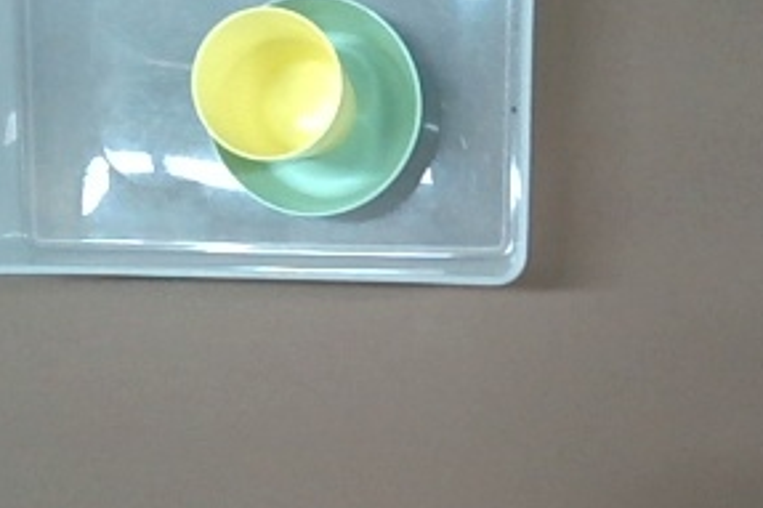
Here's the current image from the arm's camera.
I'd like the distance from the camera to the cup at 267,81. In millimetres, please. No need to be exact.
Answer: I'd estimate 545 millimeters.
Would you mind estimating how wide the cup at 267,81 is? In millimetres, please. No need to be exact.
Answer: Best guess: 78 millimeters.
